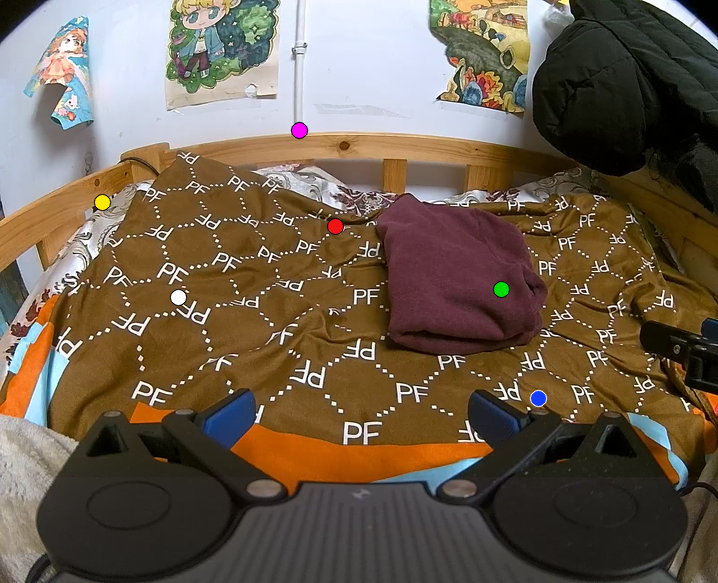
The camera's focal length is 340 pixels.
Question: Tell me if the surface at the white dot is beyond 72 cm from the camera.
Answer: no

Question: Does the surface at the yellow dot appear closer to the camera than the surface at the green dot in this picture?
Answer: no

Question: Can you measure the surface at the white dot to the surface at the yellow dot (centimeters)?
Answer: 35.6 cm

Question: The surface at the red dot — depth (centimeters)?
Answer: 54.9 cm

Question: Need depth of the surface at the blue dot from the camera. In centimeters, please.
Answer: 30.2 cm

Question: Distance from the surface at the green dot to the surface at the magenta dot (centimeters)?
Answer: 54.4 cm

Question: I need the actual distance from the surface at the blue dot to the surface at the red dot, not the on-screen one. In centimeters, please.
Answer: 41.0 cm

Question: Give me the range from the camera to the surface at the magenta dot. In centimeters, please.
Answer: 63.2 cm

